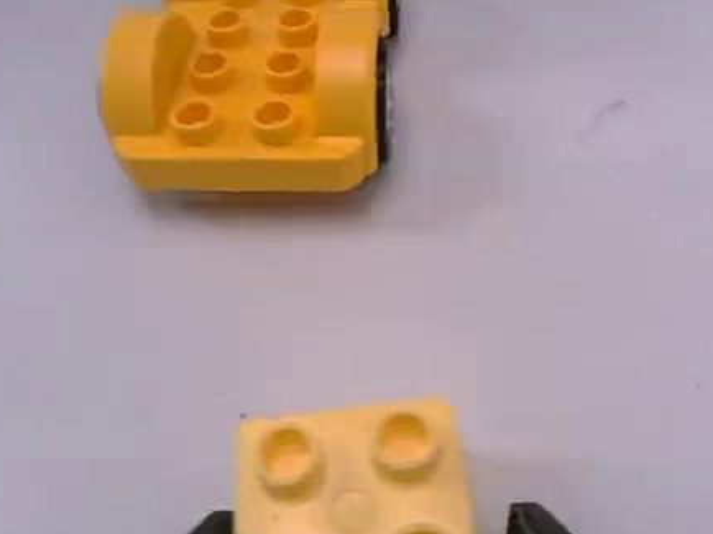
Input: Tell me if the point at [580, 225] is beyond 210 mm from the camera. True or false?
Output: False
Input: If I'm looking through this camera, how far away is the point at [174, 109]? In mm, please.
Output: I'd say 134 mm.
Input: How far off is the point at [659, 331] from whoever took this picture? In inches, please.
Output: Looks like 4.7 in.
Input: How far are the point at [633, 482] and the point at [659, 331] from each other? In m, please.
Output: Estimated: 0.031 m.
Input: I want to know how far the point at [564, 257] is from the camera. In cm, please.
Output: It's roughly 13.2 cm from the lens.
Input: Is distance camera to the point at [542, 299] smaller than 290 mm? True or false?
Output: True
